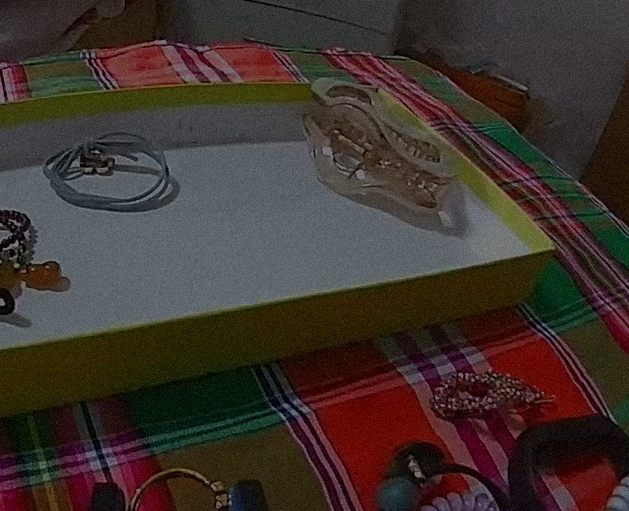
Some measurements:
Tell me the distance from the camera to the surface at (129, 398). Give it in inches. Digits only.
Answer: 6.7
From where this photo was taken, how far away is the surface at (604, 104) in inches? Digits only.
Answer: 53.2
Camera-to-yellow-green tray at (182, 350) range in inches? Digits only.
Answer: 6.6
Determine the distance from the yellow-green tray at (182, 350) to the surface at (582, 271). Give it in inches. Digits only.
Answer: 9.4
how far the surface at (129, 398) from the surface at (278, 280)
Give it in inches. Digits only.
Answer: 3.2
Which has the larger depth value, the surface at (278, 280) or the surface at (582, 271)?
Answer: surface at (582, 271)
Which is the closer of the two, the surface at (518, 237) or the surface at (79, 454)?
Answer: surface at (79, 454)
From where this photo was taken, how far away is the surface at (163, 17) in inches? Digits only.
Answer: 36.2
